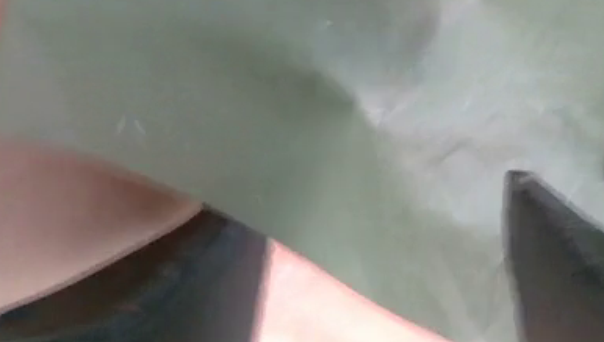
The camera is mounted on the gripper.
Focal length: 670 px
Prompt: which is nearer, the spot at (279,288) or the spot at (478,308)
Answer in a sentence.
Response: It's the spot at (279,288).

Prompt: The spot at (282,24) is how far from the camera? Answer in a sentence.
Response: That's 0.128 metres.

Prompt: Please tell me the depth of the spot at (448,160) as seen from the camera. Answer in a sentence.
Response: Its depth is about 0.174 metres.

